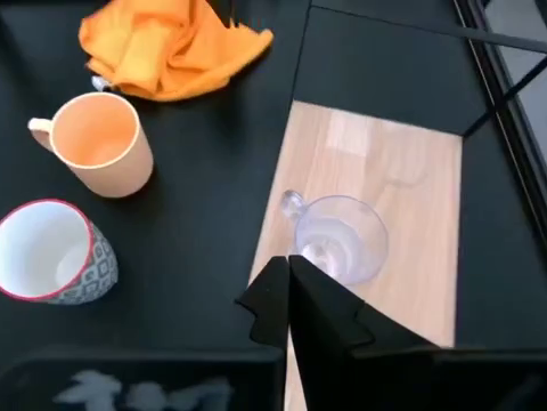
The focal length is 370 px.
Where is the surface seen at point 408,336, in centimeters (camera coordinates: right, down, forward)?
(2.2, 2.2, 6.3)

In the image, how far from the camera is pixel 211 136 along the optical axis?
1.507 feet

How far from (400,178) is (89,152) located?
0.345 m

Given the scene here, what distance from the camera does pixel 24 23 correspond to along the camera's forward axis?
50.1 centimetres

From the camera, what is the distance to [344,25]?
21.30 inches

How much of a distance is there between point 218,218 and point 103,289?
0.142 m

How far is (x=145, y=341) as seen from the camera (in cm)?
36.6

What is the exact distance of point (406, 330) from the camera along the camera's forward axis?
0.213 ft

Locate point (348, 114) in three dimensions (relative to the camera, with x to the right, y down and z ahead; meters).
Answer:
(0.086, -0.105, 0.437)

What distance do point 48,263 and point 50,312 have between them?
57 mm

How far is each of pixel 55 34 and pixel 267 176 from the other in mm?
365

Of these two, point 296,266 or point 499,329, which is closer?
point 296,266

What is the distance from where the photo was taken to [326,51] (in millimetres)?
520

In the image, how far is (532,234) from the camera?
0.453m

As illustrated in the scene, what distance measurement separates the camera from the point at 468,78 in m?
0.525

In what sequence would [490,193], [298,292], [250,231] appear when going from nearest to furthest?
[298,292] → [250,231] → [490,193]

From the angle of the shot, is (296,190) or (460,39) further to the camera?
(460,39)

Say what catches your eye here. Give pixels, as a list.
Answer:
- glass cup (339, 244)
